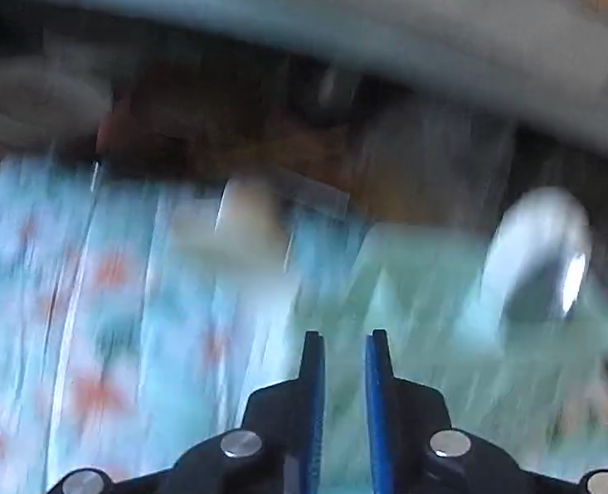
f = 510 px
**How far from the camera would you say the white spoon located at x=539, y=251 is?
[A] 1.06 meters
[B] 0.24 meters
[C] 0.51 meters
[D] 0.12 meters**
B

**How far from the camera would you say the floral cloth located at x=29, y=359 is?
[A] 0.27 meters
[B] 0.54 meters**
A

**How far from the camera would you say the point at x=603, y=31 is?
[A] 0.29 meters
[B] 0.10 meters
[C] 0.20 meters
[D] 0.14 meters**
A

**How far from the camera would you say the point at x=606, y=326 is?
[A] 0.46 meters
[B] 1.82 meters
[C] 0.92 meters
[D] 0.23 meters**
D

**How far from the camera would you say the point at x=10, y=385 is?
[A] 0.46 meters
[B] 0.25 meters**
B

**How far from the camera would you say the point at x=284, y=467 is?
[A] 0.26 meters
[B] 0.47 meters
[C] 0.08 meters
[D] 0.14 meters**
C

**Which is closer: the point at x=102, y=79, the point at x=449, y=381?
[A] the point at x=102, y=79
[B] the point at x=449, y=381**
B

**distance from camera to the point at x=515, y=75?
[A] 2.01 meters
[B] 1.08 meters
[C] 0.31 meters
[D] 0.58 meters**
C

